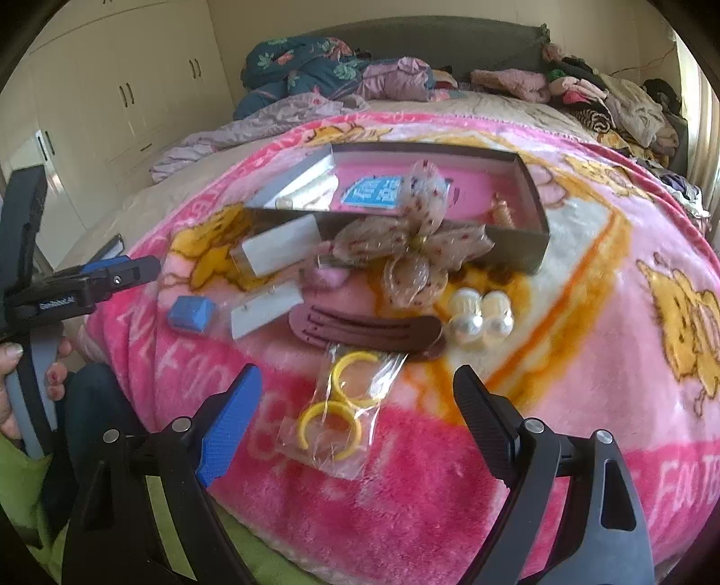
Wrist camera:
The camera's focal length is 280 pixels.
farther from viewpoint pixel x=291, y=339 vs pixel x=317, y=79	Pixel x=317, y=79.
pixel x=470, y=240 observed depth	17.9 cm.
farther from camera (pixel x=434, y=323 vs pixel x=173, y=187)	Pixel x=173, y=187.
estimated 3D distance, pixel x=470, y=240 to pixel x=411, y=486	16.2 cm.
pixel x=173, y=187–pixel x=523, y=167 distance	87.6 cm.
point-to-point distance pixel x=317, y=79–pixel x=291, y=339	133.0 cm.
sensor-to-pixel x=523, y=167 distance	27.7 cm.
